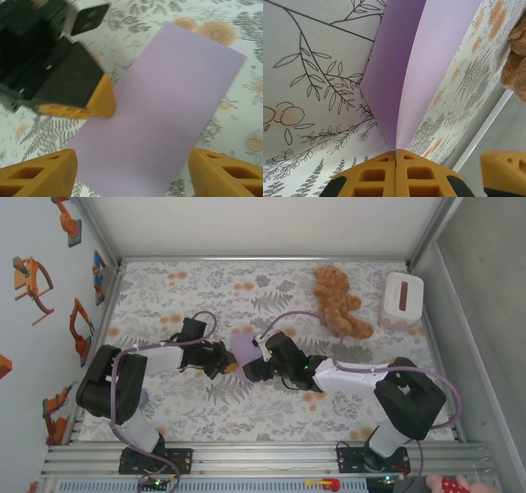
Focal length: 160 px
What distance is pixel column 450, row 78 from the camera at?
18.3 cm or so.
I want the one farther from the camera, pixel column 310, row 181 or the teddy bear near column 514, row 61.
The more distant is the teddy bear near column 514, row 61.
Estimate the distance from the camera to pixel column 496, row 47.
Pixel column 496, row 47 sits about 27.3 cm away.
What's the camera's distance to pixel column 311, row 158?
Looks like 8.6 cm.
Estimate, in the real 3D scene, the distance from the teddy bear near column 514, row 61 to pixel column 402, row 138.
Best guess: 35.3 cm.
Pixel column 432, row 149: more than 70 cm from the lens or not? (Y/N)
N.
